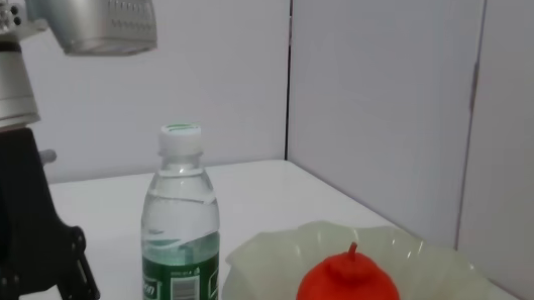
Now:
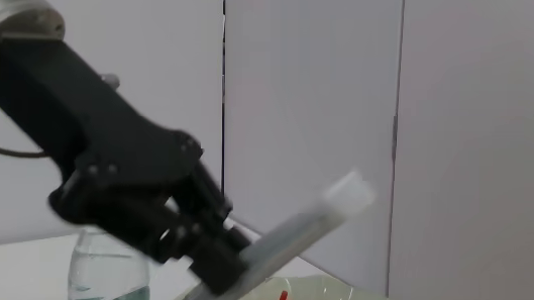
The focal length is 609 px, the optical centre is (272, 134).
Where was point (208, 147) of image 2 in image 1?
[273, 92]
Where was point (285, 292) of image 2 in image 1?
[354, 244]
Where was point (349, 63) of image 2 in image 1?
[428, 6]
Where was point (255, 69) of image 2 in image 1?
[325, 11]
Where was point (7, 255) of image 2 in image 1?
[80, 191]
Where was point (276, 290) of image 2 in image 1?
[343, 239]
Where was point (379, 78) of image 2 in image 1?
[460, 22]
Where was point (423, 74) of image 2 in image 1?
[511, 19]
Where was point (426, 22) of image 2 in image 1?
out of view
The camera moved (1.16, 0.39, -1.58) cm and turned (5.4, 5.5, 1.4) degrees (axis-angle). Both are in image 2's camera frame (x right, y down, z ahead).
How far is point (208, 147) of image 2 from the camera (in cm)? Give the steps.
Same point in image 1: (273, 92)
Lens distortion: small
With the camera's turn undone = (273, 92) rotated by (-5.4, -5.5, -1.4) degrees = (214, 150)
Parallax in x = 214 - 208 = 6 px, too small to triangulate
Depth by eye: about 97.2 cm
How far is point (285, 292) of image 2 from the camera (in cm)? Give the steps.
Same point in image 1: (354, 244)
Lens distortion: small
With the camera's turn undone = (354, 244) rotated by (-5.4, -5.5, -1.4) degrees = (300, 302)
Parallax in x = 300 - 285 = 15 px
Pixels from centre = 300 - 272 = 28 px
Depth = (focal length * move right - pixels from centre * move ahead) / parallax = (609 * 1.16 - 28 * (-1.58)) / 15 = (706.44 - (-44.24)) / 15 = 750.68 / 15 = 50.0 cm
